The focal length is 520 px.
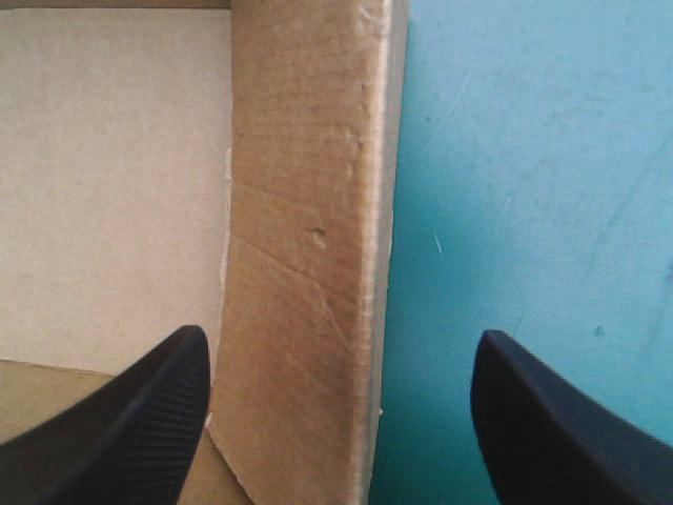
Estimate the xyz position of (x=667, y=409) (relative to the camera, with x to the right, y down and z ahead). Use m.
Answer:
(0.140, 0.077, 0.221)

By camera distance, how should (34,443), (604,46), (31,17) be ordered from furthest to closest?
1. (31,17)
2. (604,46)
3. (34,443)

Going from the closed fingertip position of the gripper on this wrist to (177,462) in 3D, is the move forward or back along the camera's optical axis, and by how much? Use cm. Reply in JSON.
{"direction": "back", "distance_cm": 2.0}

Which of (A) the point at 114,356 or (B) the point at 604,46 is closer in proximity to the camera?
(B) the point at 604,46

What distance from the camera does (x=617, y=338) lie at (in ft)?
0.73

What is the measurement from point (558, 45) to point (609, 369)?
137 millimetres

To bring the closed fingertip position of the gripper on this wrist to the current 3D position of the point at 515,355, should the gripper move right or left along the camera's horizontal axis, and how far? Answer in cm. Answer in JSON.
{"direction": "right", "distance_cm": 3.5}

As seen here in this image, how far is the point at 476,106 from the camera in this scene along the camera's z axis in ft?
0.73

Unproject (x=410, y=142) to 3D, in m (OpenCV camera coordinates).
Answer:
(0.033, -0.038, 0.228)

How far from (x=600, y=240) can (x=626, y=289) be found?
23mm

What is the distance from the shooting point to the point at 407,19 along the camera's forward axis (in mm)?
222

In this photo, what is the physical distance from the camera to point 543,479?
8.6cm

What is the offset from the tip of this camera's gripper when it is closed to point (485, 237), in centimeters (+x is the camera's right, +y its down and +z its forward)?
(6.4, -2.8, 10.4)

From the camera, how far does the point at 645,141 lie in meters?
0.21

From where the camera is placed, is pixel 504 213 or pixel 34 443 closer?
pixel 34 443

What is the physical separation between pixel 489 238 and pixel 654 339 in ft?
0.26

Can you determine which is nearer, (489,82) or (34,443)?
(34,443)

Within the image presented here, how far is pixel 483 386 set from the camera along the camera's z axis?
11.4 cm

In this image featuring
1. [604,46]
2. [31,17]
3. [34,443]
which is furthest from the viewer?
[31,17]

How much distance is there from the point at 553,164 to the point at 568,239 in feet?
0.10

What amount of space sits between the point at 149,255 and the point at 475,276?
6.04 inches

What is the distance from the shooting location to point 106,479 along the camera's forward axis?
2.84 inches

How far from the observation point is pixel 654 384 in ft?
0.72

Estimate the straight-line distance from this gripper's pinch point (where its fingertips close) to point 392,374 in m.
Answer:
0.12

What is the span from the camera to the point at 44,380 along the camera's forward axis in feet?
0.84

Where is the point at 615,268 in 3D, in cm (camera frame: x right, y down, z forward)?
(11.7, 1.7, 21.9)

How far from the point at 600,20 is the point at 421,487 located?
0.709ft
